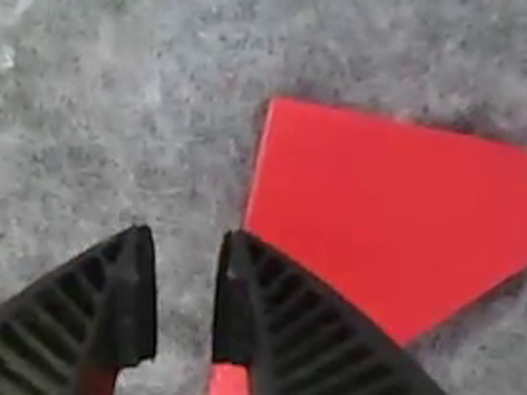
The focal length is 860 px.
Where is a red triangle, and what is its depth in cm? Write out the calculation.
Location: (412, 204)
Edges: (419, 333), (461, 132)
Size in the image = sqrt((461 - 419)**2 + (333 - 132)**2) = 205 px
Real size ~ 3.6 cm
Depth = focal length * real size / size in the image = 860 * 3.6 / 205 = 15.1 cm
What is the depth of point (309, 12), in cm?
16.2
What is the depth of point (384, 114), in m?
0.160
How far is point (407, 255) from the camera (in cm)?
15.1
